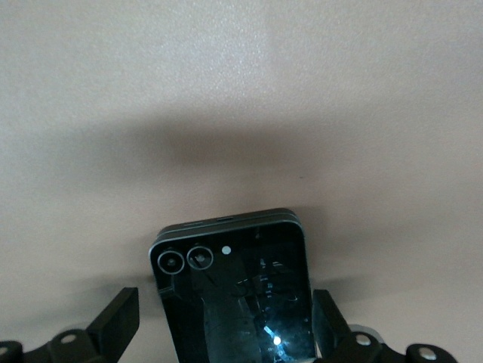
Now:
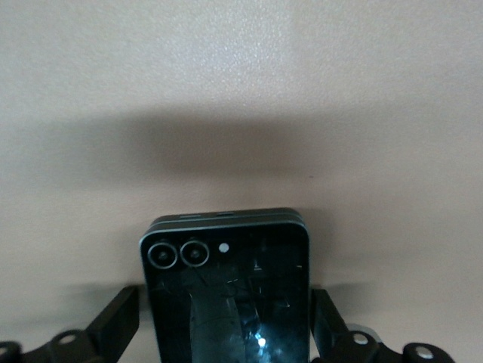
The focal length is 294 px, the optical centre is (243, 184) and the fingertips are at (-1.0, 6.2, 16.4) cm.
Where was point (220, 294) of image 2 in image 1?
[231, 294]
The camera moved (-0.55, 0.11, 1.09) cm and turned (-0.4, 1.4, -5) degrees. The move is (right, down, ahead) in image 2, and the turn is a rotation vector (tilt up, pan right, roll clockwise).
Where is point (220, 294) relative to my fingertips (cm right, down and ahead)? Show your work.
In image 1: (231, 294)
Lens distortion: small
With the camera's turn undone = (231, 294) rotated by (0.4, -1.4, 5) degrees = (214, 290)
Disparity in x = 214 − 220 = -6 px, too small to triangulate
Depth ≈ 12.9 cm
Right of the camera = (x − centre x) × depth ÷ focal length = (220 − 243) × 12.9 ÷ 294 = -1.0 cm
Down from the camera = (y − centre y) × depth ÷ focal length = (294 − 184) × 12.9 ÷ 294 = 4.8 cm
Offset = (right, down, depth) − fingertips = (-1.0, 4.8, 12.9) − (-1.0, 6.2, 16.4) = (0.0, -1.4, -3.5) cm
Would closing now pinch that exact spot? maybe
